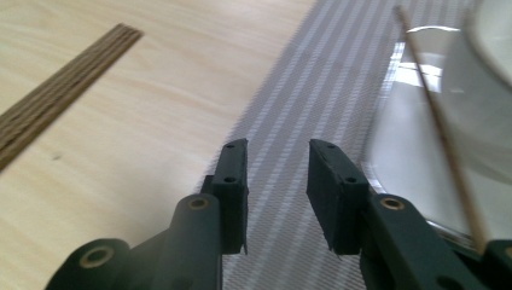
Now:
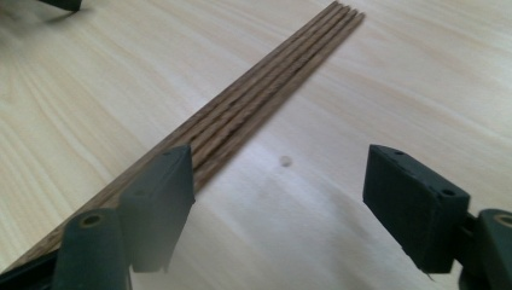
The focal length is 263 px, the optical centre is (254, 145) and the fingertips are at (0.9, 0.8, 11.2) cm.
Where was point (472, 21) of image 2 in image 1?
[221, 26]
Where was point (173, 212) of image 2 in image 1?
out of view
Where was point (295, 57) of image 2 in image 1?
[76, 73]
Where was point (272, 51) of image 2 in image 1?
[57, 71]
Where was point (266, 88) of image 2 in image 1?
[45, 102]
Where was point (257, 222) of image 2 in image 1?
[23, 207]
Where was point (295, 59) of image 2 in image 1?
[75, 75]
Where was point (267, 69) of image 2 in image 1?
[50, 86]
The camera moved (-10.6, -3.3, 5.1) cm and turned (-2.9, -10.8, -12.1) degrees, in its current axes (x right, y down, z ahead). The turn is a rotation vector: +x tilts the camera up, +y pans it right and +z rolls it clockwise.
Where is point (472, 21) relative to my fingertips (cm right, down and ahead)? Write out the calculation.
Same point in image 1: (221, 26)
Lens distortion: small
Without the rotation = (221, 26) rotated by (2.9, 10.8, 12.1) degrees = (298, 10)
Disparity in x = 298 − 472 = -174 px
Pixels from centre = 298 − 254 = 44 px
Depth = (focal length × move right − pixels from centre × move ahead) / disparity = (263 × (-10.6) − 44 × 5.1) / (-174) = (-2787.8 − 224.4) / (-174) = -3012.2 / (-174) = 17.3 cm
Right of the camera ≈ 14.5 cm
Down from the camera ≈ -8.3 cm
Offset = (right, down, depth) − fingertips = (14.5, -8.3, 17.3) − (0.9, 0.8, 11.2) = (13.6, -9.1, 6.1) cm
Is that point where the fingertips would close? no
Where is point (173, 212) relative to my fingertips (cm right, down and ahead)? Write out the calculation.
Same point in image 1: out of view, so can't triangulate
Depth by eye ≈ 7.8 cm
Right of the camera = (x − centre x) × depth / focal length = (173 − 254) × 7.8 / 263 = -2.4 cm
Down from the camera = (y − centre y) × depth / focal length = (212 − 145) × 7.8 / 263 = 2.0 cm
Offset = (right, down, depth) − fingertips = (-2.4, 2.0, 7.8) − (0.9, 0.8, 11.2) = (-3.3, 1.2, -3.4) cm
Is that point where the fingertips would close? maybe
